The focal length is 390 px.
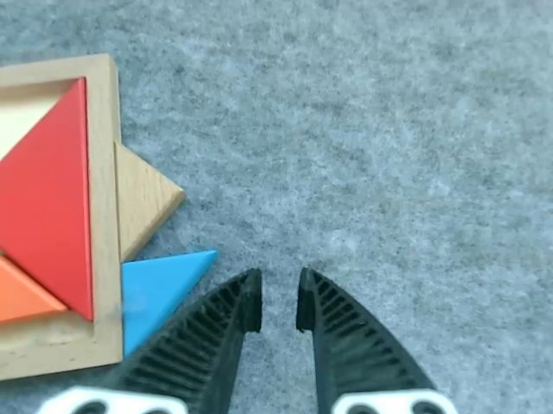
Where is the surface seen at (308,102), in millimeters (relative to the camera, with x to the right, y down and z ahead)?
(9, -44, 163)

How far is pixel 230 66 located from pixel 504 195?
4.86 inches

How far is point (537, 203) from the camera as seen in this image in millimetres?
152

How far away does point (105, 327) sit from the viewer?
0.121 metres

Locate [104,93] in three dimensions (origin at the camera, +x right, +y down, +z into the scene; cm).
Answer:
(-7.1, -4.5, 15.3)

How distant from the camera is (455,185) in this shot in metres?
0.154

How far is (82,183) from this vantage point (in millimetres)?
140

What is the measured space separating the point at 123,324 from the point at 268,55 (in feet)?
0.395

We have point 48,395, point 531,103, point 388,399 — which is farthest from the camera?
point 531,103

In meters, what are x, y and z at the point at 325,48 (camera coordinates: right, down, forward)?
(0.016, -0.069, 0.170)

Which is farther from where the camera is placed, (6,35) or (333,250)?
(6,35)

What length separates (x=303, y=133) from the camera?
15.9cm

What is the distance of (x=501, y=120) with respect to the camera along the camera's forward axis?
0.529ft

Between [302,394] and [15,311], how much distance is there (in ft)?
0.323

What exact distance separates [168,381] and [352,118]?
0.395ft

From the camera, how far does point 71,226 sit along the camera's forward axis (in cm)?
13.5

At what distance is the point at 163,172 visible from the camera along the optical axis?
0.155 metres

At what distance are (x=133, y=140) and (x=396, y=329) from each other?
12.6 centimetres

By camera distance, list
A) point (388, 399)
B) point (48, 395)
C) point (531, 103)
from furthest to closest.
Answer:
point (531, 103) > point (48, 395) > point (388, 399)

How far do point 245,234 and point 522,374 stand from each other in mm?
110

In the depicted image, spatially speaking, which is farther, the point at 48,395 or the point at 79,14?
the point at 79,14

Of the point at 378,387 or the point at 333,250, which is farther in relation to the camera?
the point at 333,250

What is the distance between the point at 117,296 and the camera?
0.132 m
